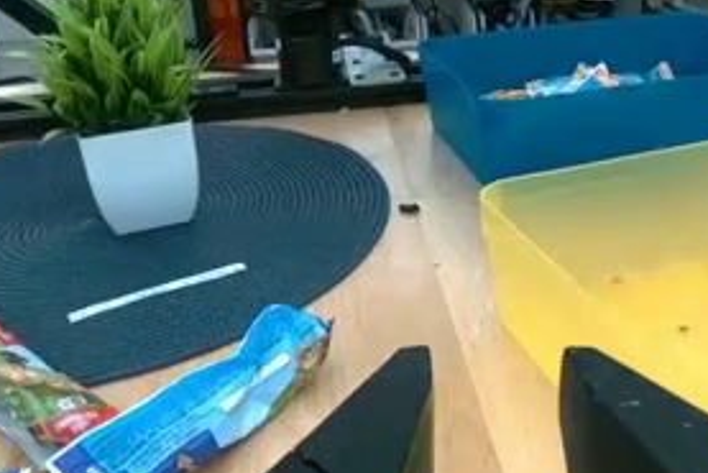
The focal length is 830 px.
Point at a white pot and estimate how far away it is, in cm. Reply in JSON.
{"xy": [139, 159], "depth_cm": 48.1}
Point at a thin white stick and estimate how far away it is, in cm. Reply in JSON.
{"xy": [228, 269], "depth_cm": 46.1}
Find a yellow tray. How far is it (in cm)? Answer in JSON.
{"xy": [627, 236], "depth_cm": 42.9}
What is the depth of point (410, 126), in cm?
66.9
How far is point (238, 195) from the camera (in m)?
0.556
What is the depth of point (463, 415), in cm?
34.3
